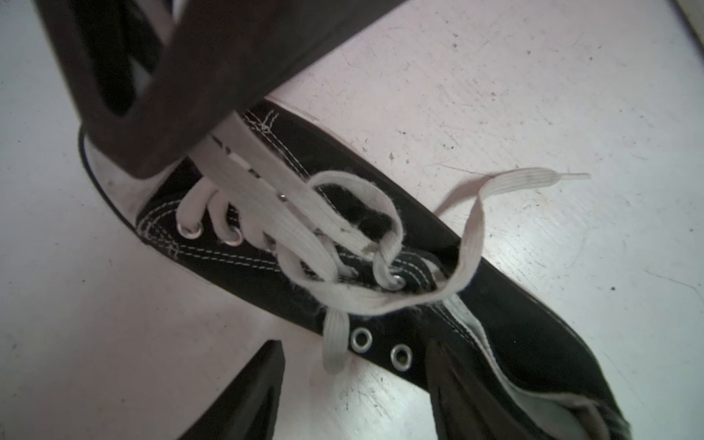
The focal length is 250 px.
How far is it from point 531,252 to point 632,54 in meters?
0.13

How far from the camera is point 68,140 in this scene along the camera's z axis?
0.14 metres

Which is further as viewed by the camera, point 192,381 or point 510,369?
point 192,381

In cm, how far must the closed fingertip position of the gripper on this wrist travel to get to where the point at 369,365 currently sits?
4.3

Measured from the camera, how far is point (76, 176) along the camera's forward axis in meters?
0.14

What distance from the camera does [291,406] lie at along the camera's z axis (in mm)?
129

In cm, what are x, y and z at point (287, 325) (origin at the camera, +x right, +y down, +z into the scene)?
(-3.5, 5.5, 13.2)

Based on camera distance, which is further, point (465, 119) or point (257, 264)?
point (465, 119)

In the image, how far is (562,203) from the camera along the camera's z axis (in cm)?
13.9

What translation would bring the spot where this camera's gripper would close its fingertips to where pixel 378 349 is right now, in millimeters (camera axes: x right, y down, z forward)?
(10, -1, 3)

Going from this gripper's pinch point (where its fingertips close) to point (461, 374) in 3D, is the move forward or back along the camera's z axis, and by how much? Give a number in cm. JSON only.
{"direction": "back", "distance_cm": 2.1}

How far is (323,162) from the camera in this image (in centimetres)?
11.0

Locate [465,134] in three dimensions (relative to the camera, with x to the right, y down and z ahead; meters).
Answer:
(0.065, -0.045, 0.142)

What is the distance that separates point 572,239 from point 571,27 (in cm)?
12.0

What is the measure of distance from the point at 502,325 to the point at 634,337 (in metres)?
0.09

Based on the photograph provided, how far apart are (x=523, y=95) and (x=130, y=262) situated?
0.24 metres

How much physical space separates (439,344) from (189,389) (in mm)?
130

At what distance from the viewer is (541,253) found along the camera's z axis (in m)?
0.14

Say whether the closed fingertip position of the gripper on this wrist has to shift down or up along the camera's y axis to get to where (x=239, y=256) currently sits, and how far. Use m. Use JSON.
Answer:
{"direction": "up", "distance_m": 0.035}

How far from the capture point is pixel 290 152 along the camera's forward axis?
0.11 meters

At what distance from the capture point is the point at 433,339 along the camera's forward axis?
98 millimetres

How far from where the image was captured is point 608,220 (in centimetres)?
13.8

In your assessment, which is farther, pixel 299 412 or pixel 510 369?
pixel 299 412

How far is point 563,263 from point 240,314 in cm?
17.9

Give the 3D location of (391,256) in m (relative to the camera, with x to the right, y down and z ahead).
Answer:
(0.014, 0.014, 0.093)
